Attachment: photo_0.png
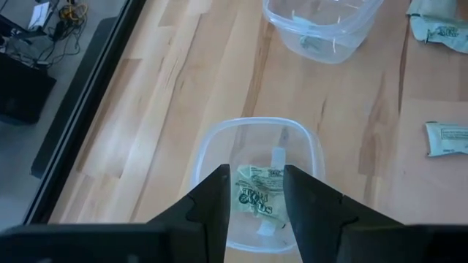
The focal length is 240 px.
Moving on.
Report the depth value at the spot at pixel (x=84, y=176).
11.8 inches
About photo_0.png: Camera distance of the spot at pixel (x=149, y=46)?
13.2 inches
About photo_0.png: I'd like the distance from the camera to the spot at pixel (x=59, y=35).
98.9 inches
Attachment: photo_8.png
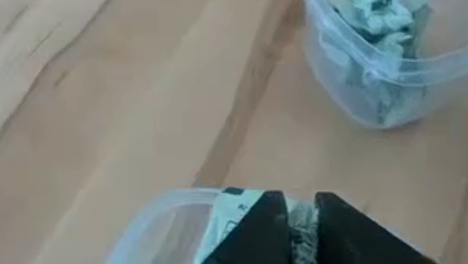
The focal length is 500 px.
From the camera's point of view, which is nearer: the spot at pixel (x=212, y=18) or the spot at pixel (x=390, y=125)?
the spot at pixel (x=390, y=125)
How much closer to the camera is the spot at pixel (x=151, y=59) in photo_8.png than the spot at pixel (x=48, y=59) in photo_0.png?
85.2 inches
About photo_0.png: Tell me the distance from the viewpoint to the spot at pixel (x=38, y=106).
84.0 inches
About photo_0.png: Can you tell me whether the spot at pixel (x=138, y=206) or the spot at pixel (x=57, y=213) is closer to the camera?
the spot at pixel (x=138, y=206)
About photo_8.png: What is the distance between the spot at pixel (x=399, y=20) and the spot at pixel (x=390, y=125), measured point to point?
2.1 inches
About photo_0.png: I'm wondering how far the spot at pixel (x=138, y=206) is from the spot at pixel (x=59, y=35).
122.1 inches
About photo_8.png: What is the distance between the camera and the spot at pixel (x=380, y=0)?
8.4 inches
